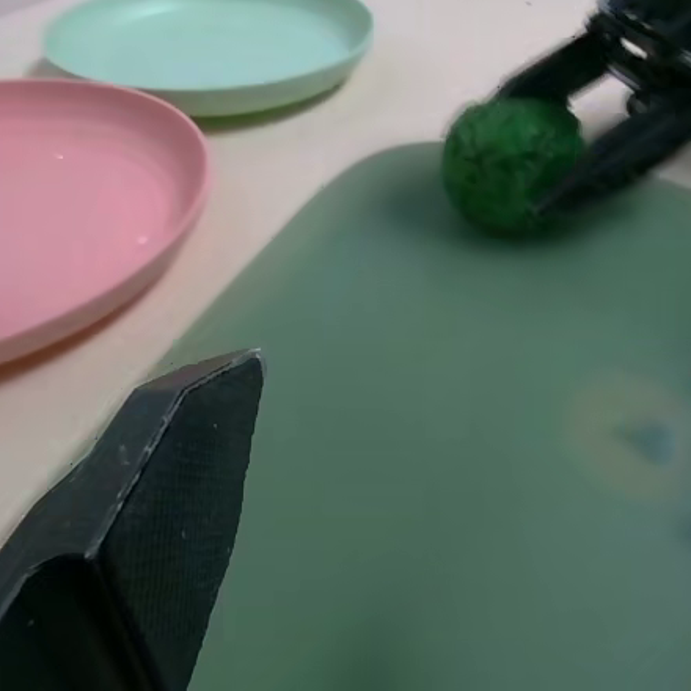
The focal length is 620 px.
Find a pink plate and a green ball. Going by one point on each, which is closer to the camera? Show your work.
Pink plate: pixel (66, 187), depth ≈ 27.7 cm
Green ball: pixel (509, 148), depth ≈ 23.1 cm
Depths: 23.1 < 27.7
Closer: green ball
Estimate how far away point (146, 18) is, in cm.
42.5
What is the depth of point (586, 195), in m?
0.24
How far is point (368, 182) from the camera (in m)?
0.29
